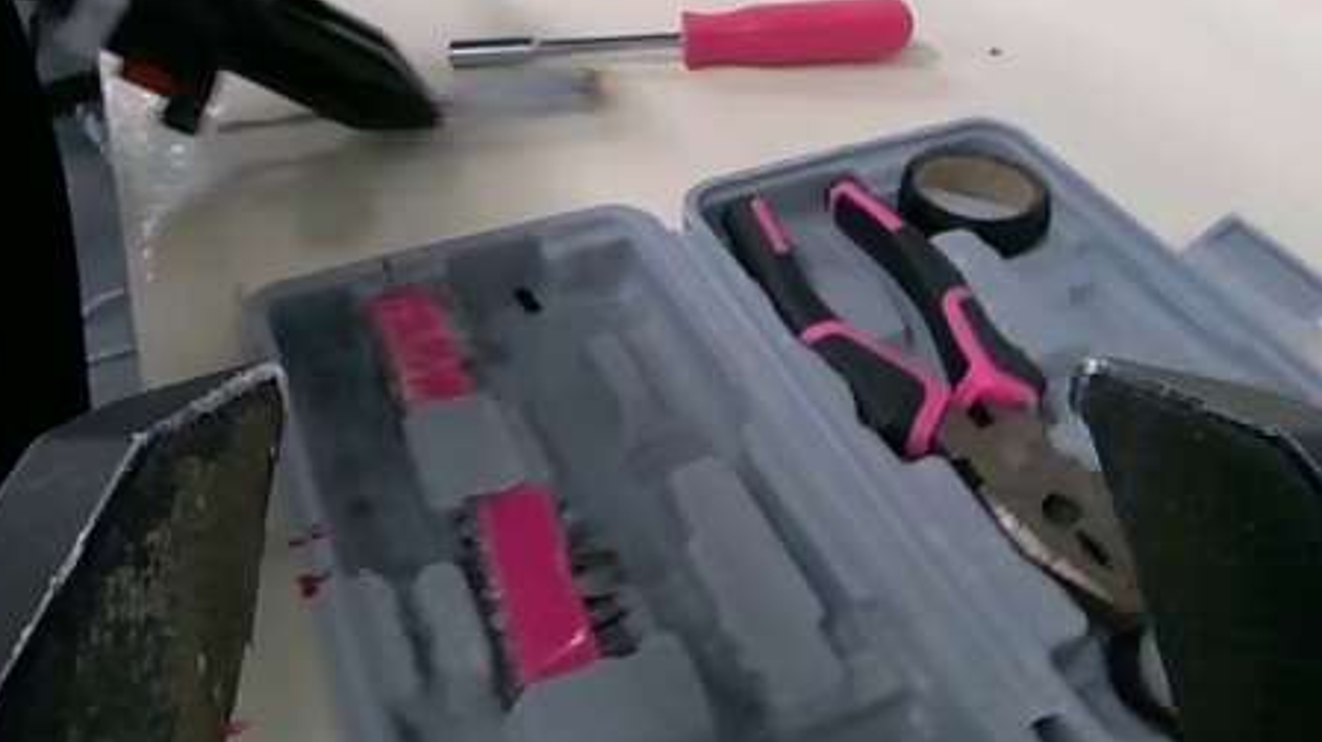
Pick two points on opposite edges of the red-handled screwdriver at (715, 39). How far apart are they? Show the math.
Real span ≈ 16.6 cm
Edge pixels: (451, 59), (912, 25)
Span in the image = √((912 − 451)² + (59 − 25)²) = 462 px
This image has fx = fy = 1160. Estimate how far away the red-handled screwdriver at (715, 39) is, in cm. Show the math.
Distance from the camera = focal length × real span / span in the image = 1160 × 16.6 / 462 = 41.7 cm
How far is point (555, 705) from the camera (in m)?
0.219
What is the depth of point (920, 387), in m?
0.273
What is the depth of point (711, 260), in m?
0.309
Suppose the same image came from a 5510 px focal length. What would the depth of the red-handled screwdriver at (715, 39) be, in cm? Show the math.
Distance from the camera = focal length × real span / span in the image = 5510 × 16.6 / 462 = 198.0 cm
